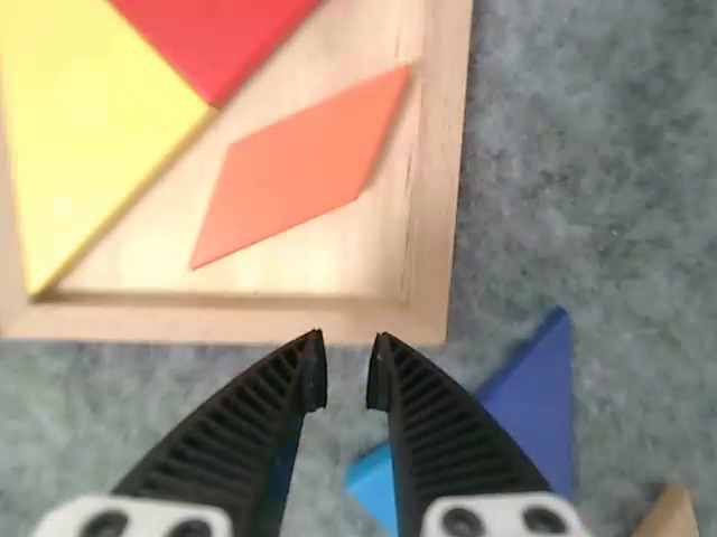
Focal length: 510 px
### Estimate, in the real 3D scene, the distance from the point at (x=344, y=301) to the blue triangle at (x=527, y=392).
5.9 cm.

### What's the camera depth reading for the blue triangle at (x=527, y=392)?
14.8 cm.

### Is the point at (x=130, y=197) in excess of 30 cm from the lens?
Nope.

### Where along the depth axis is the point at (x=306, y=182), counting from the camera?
13.6 cm.

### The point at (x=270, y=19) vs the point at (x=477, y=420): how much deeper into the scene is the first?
3.0 cm.

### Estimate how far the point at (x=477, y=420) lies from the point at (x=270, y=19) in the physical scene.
10.3 cm.

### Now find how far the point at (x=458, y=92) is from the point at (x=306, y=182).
4.5 cm.

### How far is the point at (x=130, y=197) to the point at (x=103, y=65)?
3.3 cm.

